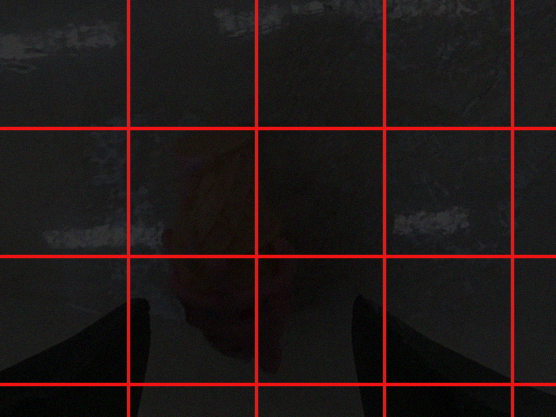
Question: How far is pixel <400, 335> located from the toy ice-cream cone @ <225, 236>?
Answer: 4.9 centimetres

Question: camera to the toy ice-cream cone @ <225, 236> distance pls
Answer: 12.7 centimetres

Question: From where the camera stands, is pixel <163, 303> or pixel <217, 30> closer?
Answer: pixel <217, 30>

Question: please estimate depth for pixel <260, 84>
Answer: 15.0 centimetres

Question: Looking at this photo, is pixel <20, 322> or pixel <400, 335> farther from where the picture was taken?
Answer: pixel <20, 322>

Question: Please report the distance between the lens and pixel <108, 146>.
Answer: 15.7 centimetres

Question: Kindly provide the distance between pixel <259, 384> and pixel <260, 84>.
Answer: 10.6 centimetres

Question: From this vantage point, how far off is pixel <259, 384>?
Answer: 18.0 centimetres

